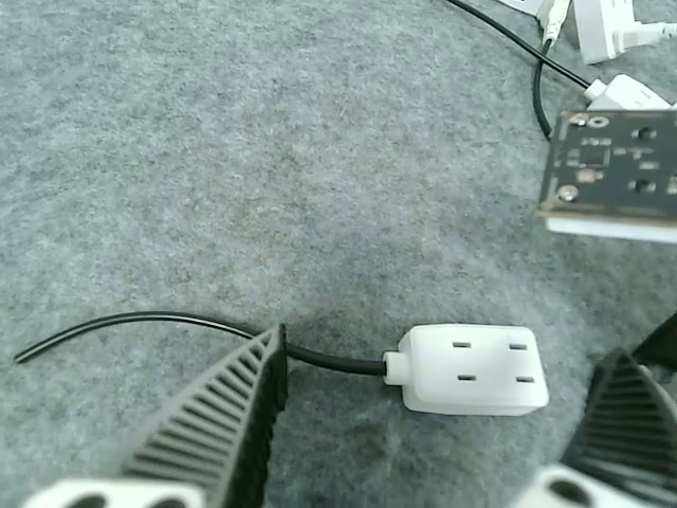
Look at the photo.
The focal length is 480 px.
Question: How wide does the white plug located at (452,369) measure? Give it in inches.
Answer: The white plug located at (452,369): about 1.2 in.

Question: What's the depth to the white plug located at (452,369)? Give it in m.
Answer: That's 0.168 m.

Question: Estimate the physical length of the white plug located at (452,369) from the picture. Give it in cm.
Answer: I make the white plug located at (452,369) about 5.6 cm.

